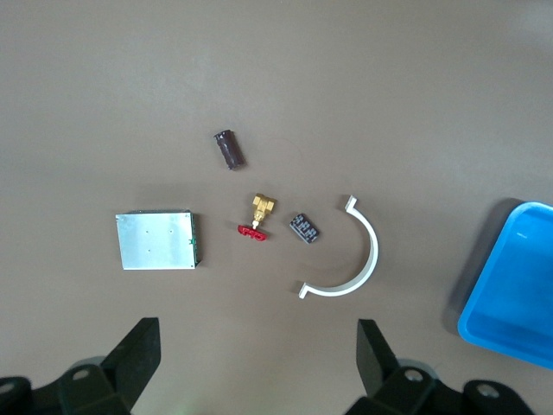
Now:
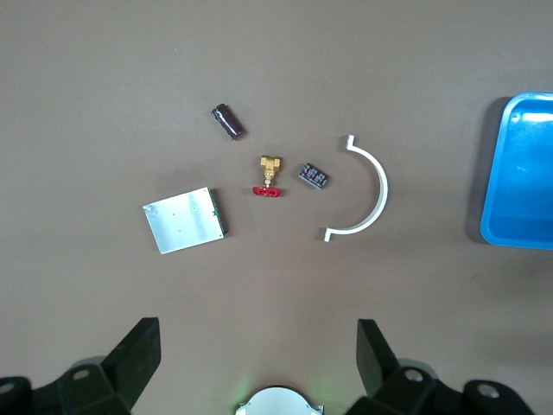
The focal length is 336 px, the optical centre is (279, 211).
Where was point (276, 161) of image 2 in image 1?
[270, 204]
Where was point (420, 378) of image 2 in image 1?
on the gripper
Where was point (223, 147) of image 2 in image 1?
[217, 174]
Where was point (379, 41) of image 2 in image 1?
[406, 109]
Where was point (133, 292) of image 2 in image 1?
[82, 299]
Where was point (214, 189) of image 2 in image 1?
[197, 215]
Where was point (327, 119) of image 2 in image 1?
[333, 174]
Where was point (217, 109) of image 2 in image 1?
[221, 134]
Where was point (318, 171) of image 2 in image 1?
[310, 225]
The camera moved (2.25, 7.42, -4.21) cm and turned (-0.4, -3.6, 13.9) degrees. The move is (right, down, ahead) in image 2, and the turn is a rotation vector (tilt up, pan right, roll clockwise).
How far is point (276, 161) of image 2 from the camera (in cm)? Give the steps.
Same point in image 1: (270, 204)
Lens distortion: small
Without the rotation = (270, 204) rotated by (0.4, 3.6, -13.9) degrees = (289, 201)
Parallax in y = 201 − 161 = 40 px
Pixels from centre = 201 − 211 = -10 px
Depth = (focal length × move down − pixels from centre × move ahead) ÷ parallax = (336 × 7.42 − (-10) × (-4.21)) ÷ 40 = (2493.12 − 42.1) ÷ 40 = 2451.02 ÷ 40 = 61.3 cm
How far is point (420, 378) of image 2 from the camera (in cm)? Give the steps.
Same point in image 1: it moves with the camera, so can't triangulate
Estimated depth ≈ 10.3 cm
